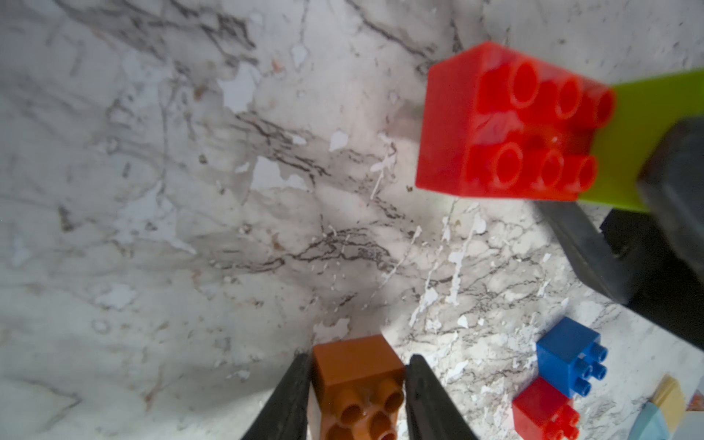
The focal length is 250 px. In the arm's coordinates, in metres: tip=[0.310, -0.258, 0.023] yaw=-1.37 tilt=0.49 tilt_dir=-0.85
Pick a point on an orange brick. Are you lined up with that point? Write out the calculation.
Orange brick: at (358, 367)
Going straight down, the gripper lands at: (355, 364)
Gap right in the picture ≈ -0.002 m
Gap up in the picture ≈ 0.005 m
Picture right, in the arm's axes = (cos(yaw), sin(yaw)) = (cos(-1.37), sin(-1.37)) = (0.199, -0.980)
Picture up, in the arm's axes = (-sin(yaw), cos(yaw)) = (0.980, 0.199)
Move = gap right × picture right + gap up × picture up = -0.002 × (0.199, -0.980) + 0.005 × (0.980, 0.199) = (0.005, 0.003) m
Target = tip + move = (0.310, -0.258) + (0.005, 0.003) = (0.315, -0.255) m
Length of the move = √(0.005² + 0.003²) = 0.006 m
Lined up (within 0.02 m)? 0.006 < 0.02, so yes
